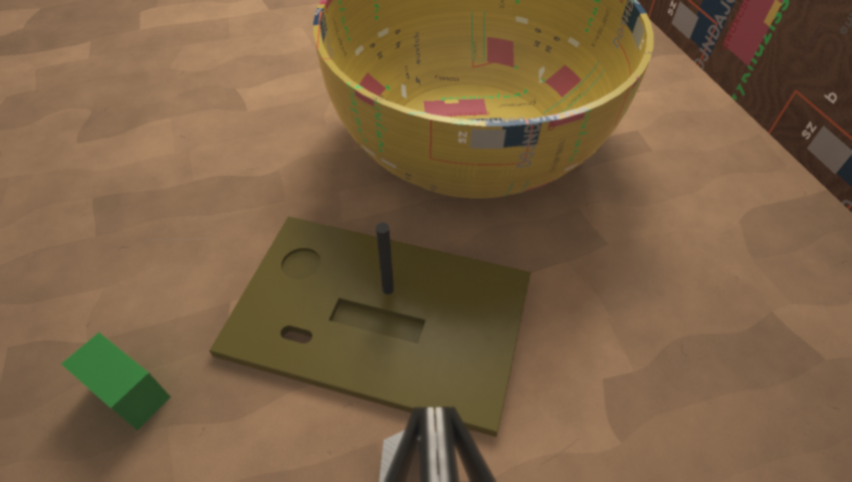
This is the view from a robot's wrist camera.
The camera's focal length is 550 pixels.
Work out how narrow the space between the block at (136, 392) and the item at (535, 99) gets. Roughly 7.6 inches.
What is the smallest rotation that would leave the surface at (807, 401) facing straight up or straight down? Roughly 0 deg.
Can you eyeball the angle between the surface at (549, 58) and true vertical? Roughly 33 deg.
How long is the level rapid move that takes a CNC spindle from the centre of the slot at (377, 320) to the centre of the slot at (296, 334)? Roughly 2.1 inches.
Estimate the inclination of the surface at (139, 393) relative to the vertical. Roughly 0 deg.
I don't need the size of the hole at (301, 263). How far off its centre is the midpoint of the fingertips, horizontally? Roughly 8.0 inches.
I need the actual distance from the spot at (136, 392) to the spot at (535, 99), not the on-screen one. Roughly 15.3 inches.
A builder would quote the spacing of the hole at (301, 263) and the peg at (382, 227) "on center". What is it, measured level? Roughly 2.6 inches.
